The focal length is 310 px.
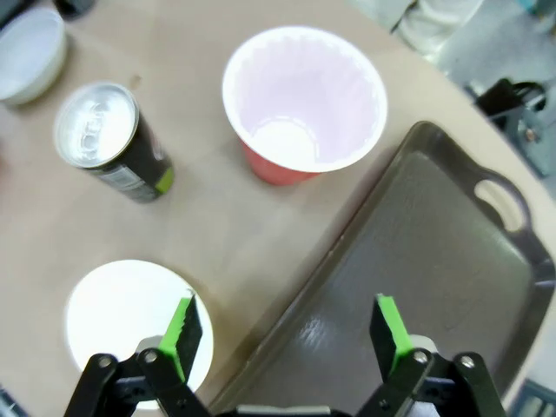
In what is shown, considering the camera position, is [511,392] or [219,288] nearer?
[219,288]

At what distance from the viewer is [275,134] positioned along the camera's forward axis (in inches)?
10.56

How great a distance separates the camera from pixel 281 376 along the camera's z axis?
24.5cm

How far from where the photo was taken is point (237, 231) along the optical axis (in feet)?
0.85

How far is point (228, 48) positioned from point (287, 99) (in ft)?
0.34

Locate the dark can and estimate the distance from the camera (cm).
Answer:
(113,143), 14.4 cm

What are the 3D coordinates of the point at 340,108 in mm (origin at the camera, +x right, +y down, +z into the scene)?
(44, -76, 213)

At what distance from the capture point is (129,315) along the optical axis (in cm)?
19.5

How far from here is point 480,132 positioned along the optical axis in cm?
30.6

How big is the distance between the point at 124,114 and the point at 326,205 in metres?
0.18

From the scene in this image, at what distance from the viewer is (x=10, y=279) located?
0.22m

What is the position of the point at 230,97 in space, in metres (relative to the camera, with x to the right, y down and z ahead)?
(-0.027, -0.065, 0.166)

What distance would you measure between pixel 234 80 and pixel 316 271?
5.81 inches

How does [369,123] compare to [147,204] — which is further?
[147,204]

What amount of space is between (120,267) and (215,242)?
0.272ft

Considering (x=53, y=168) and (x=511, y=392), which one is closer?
(x=53, y=168)

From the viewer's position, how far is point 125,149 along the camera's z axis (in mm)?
147

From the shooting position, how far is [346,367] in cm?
25.2
